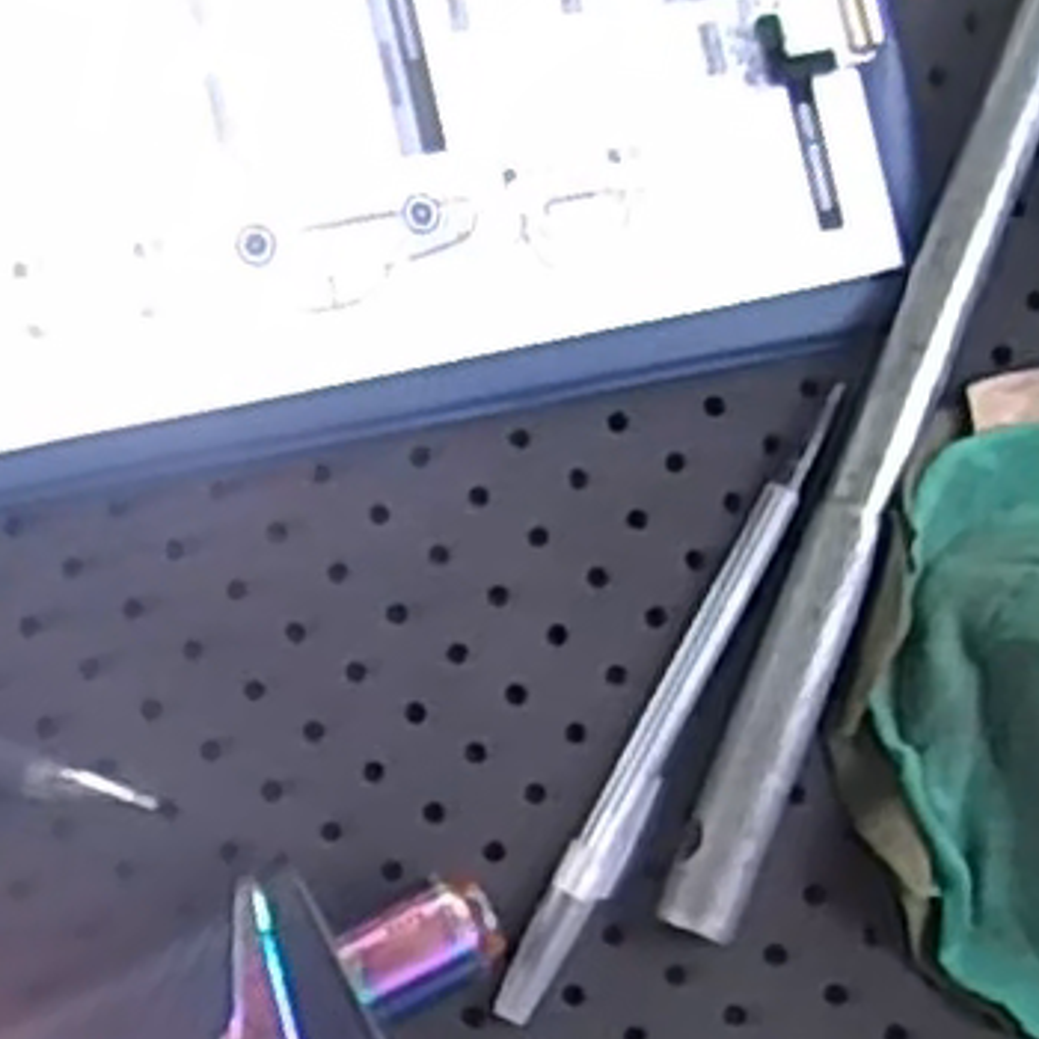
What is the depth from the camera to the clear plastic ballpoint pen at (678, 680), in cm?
40.2
